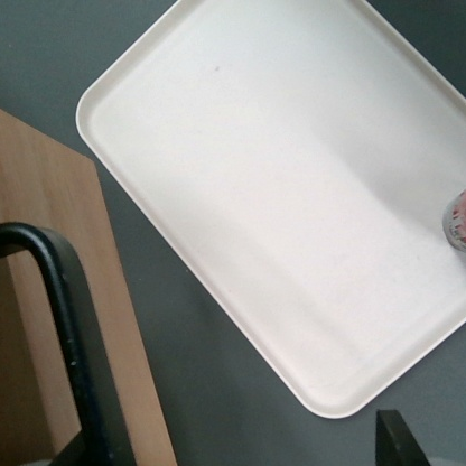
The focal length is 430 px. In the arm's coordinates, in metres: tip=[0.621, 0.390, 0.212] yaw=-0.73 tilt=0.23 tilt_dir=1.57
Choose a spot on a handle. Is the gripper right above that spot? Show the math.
Handle: at (76, 336)
Spot straight below the gripper: (302, 339)
Offset right in the picture ≈ -0.036 m
Offset up in the picture ≈ 0.035 m
Picture right, in the arm's axes = (cos(yaw), sin(yaw)) = (cos(-0.73), sin(-0.73)) = (0.745, -0.667)
Picture up, in the arm's axes = (-sin(yaw), cos(yaw)) = (0.667, 0.745)
Move = offset right × picture right + offset up × picture up = -0.036 × (0.745, -0.667) + 0.035 × (0.667, 0.745) = (-0.003, 0.050) m
Goal = tip + move = (0.621, 0.390) + (-0.003, 0.050) = (0.618, 0.440) m
Length of the move = √((-0.003)² + 0.050²) = 0.050 m
Lined up (within 0.02 m)? 0.050 ≥ 0.02, so no
